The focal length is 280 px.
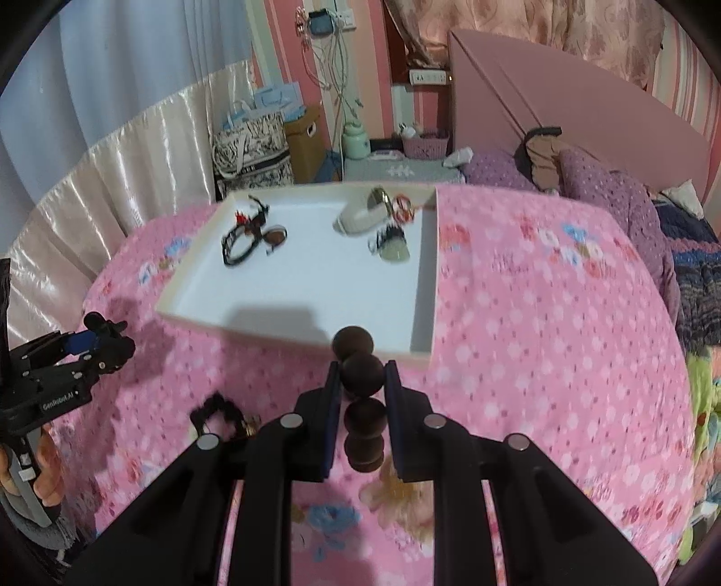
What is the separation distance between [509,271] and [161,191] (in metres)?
0.806

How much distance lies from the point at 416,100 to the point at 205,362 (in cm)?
117.8

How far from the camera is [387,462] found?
199 mm

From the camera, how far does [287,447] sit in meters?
0.066

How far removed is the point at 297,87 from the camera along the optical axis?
2.918 ft

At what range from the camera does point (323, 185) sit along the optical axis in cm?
37.7

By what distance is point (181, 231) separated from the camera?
0.417 metres

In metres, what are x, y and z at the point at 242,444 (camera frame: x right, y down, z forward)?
(-0.034, 0.043, 0.067)

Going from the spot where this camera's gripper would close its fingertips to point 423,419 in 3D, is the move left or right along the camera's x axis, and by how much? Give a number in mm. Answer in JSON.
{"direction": "right", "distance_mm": 18}

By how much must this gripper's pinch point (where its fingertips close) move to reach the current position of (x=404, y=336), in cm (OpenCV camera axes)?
(4.2, 0.3, 13.6)

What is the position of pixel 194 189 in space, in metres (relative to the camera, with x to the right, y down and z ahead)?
(-0.469, -0.302, 0.641)

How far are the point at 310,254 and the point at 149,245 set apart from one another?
36.1 cm

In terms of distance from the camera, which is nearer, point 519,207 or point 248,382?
point 248,382

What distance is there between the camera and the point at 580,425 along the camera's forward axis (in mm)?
179

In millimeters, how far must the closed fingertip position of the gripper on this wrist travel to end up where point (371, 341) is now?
24

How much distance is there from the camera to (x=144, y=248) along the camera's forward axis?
419 mm

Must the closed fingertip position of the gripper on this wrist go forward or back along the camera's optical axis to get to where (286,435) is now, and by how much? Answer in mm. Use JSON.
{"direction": "back", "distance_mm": 61}

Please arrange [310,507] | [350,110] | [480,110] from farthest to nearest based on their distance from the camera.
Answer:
[350,110] > [480,110] > [310,507]

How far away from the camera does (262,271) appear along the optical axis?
339 millimetres

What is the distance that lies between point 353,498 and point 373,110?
1.241 metres

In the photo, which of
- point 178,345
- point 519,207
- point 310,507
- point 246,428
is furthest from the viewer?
point 519,207

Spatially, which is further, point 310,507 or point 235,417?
point 235,417

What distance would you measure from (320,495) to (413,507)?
79 millimetres

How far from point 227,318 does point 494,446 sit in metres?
0.312

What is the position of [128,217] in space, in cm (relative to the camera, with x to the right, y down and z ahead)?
(-58.3, -19.7, 49.3)

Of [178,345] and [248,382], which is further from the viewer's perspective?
[178,345]

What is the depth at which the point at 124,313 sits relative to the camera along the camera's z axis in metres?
0.323
